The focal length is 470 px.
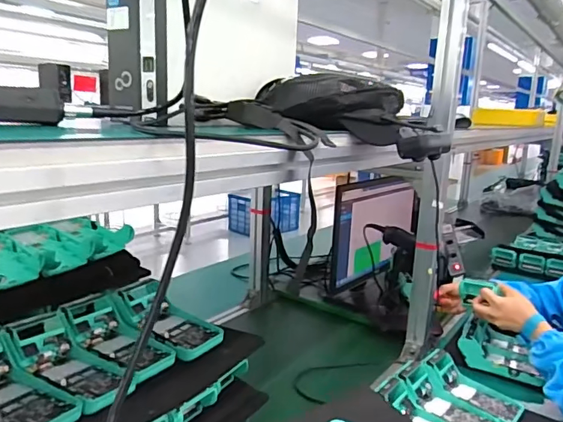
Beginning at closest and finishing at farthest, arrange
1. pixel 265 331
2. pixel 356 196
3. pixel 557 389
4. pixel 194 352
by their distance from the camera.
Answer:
pixel 194 352, pixel 557 389, pixel 356 196, pixel 265 331

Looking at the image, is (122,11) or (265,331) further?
(265,331)

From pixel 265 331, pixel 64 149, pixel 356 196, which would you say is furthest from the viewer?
pixel 265 331

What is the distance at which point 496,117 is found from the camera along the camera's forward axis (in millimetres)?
2541

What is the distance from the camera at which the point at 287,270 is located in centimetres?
145.6

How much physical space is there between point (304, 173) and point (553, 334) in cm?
61.4

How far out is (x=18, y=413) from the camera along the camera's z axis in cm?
49.2

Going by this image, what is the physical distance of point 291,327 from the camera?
124.6cm

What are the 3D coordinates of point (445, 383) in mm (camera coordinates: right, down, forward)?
(301, 317, 869)

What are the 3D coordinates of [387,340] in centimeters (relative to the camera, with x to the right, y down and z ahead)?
(24.8, 30.4, 110.7)

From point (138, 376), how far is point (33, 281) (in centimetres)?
32.3

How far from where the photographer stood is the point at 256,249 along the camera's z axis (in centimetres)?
126.0

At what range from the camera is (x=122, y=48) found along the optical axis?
0.605 metres

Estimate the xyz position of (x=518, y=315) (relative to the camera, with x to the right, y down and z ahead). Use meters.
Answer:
(0.463, 0.204, 0.925)

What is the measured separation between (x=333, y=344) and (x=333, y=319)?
0.144 meters

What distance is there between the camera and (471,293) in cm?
100.0

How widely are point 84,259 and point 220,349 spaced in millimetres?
361

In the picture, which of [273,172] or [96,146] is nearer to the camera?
[96,146]

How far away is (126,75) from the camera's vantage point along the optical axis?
60.8cm

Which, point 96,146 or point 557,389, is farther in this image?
point 557,389

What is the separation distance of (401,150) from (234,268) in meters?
0.956

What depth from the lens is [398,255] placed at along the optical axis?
110.4 centimetres

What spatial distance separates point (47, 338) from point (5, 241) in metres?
0.323
